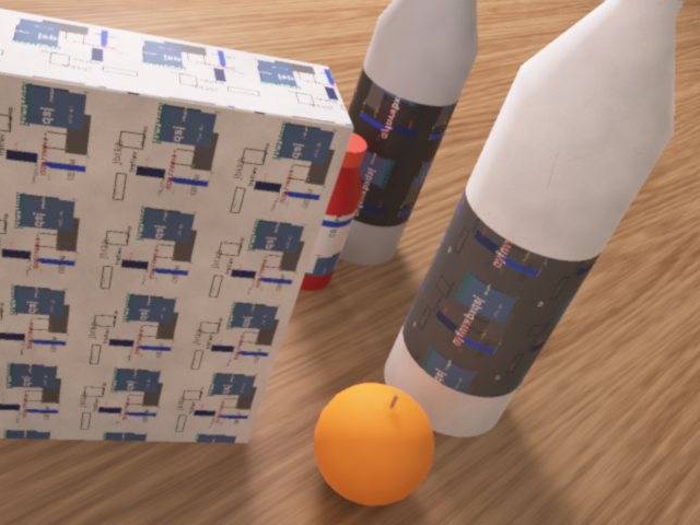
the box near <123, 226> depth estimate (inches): 14.2
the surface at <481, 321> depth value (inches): 18.9
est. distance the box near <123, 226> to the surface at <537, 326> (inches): 10.0
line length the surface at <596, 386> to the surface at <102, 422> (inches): 14.8
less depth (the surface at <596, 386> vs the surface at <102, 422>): surface at <102, 422>
